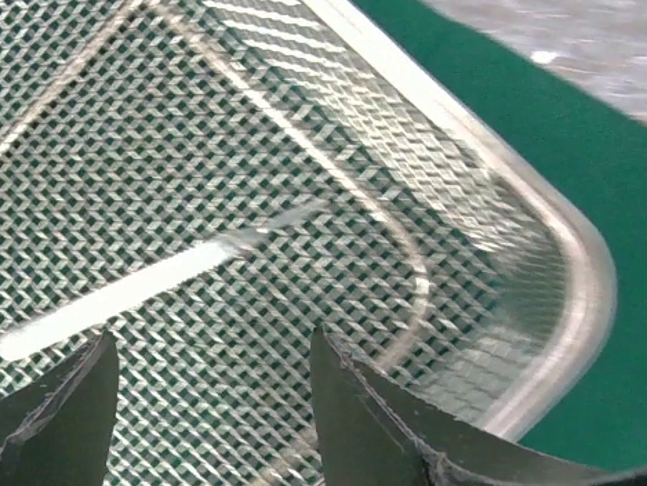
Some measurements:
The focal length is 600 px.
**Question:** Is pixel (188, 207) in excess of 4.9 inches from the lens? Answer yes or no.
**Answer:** yes

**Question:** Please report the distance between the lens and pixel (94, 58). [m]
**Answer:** about 0.207 metres

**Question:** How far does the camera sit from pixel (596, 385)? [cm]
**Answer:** about 20.5 centimetres

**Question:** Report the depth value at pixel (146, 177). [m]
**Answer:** about 0.204 metres

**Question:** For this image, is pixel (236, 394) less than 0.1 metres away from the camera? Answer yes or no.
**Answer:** no

